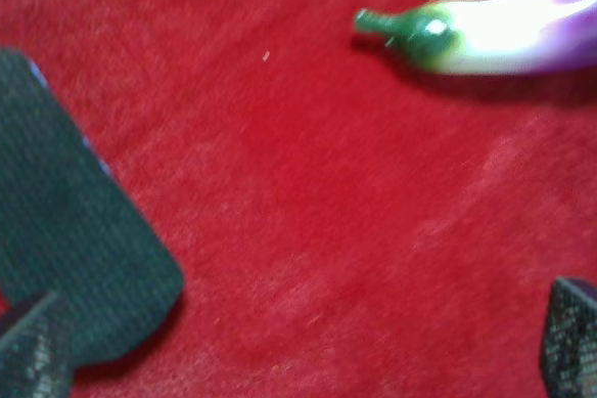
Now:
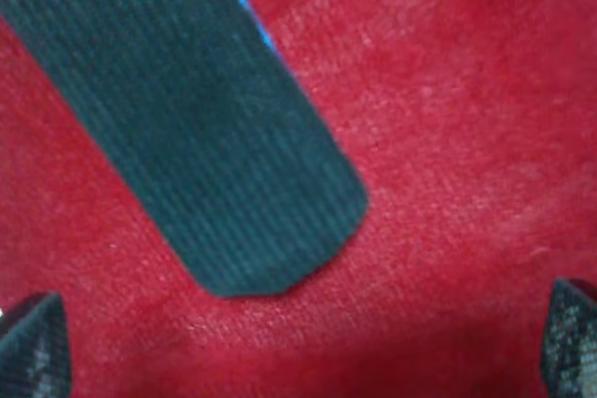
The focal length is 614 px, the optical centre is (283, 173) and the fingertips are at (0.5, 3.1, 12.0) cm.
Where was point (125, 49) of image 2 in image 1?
out of view
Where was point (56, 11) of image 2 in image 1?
out of view
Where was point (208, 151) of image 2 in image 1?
[59, 243]
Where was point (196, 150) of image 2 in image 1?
[50, 243]
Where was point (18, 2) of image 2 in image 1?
out of view
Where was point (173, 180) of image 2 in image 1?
[30, 267]
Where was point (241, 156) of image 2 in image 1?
[85, 244]
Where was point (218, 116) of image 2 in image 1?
[67, 216]
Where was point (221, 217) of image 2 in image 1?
[68, 294]
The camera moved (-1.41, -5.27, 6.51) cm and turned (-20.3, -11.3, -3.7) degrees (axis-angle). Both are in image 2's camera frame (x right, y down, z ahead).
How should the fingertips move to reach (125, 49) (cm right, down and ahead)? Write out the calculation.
Match in image 1: out of view, so can't triangulate
Depth: about 15.1 cm
Right of the camera = (x - centre x) * depth / focal length = (125 - 283) * 15.1 / 614 = -3.9 cm
Down from the camera = (y - centre y) * depth / focal length = (49 - 173) * 15.1 / 614 = -3.0 cm
From the fingertips = (right, down, depth) - fingertips = (-3.9, -3.0, 15.1) - (0.5, 3.1, 12.0) = (-4.4, -6.1, 3.1) cm
Between the fingers? no
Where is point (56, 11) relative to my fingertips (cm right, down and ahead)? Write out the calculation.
Match in image 1: out of view, so can't triangulate
Depth: about 15.1 cm
Right of the camera = (x - centre x) * depth / focal length = (56 - 283) * 15.1 / 614 = -5.6 cm
Down from the camera = (y - centre y) * depth / focal length = (11 - 173) * 15.1 / 614 = -4.0 cm
From the fingertips = (right, down, depth) - fingertips = (-5.6, -4.0, 15.1) - (0.5, 3.1, 12.0) = (-6.1, -7.1, 3.1) cm
Between the fingers? no
